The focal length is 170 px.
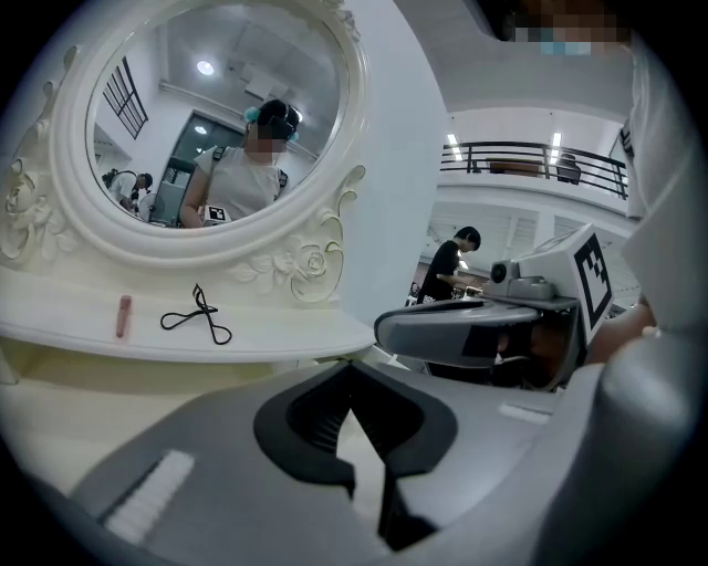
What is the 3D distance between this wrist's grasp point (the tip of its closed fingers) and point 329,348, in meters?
0.122

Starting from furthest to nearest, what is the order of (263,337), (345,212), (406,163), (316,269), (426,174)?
(426,174) → (406,163) → (345,212) → (316,269) → (263,337)

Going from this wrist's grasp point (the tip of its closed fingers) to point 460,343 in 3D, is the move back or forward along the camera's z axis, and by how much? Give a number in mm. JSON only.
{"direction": "back", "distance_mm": 28}

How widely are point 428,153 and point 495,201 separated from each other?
2223 mm

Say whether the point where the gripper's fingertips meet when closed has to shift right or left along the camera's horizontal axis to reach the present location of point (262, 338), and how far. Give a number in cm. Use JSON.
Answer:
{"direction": "left", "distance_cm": 11.5}

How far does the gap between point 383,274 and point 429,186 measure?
0.485m

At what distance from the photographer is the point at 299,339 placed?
0.215 meters

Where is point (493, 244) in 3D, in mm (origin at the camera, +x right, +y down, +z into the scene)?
(3100, -774, 2918)

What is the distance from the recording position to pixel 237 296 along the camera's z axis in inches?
9.22

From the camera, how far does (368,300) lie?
0.528 m

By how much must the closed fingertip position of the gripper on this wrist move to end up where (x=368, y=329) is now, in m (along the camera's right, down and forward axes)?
(0.029, 0.048, 0.220)

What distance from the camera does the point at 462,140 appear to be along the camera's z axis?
2.277 m

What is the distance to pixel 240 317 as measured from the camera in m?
0.210

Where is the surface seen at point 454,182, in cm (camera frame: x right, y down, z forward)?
(160.6, -151.8, 212.8)

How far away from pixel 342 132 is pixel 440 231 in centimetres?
443.1

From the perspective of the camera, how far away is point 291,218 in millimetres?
248

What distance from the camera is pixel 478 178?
1.867 m

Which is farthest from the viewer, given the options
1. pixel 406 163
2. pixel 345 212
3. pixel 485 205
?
pixel 485 205

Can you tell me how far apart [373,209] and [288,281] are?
0.940 ft

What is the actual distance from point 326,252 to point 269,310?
154mm

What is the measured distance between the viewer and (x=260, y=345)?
171mm

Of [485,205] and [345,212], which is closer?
[345,212]

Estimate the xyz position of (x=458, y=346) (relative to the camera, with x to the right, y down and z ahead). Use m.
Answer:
(0.062, 0.038, 0.082)

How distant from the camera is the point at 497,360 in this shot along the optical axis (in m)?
0.074

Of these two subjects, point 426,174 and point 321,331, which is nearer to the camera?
point 321,331

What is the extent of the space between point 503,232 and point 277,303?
376.7cm

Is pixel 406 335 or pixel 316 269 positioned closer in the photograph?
pixel 406 335
